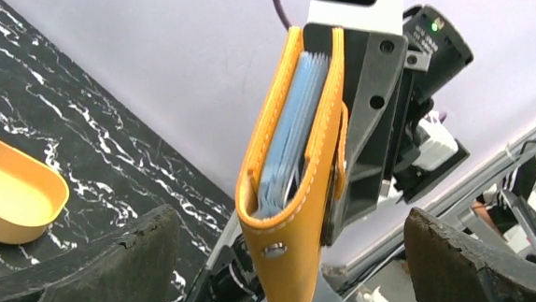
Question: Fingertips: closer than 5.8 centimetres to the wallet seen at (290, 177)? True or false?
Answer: True

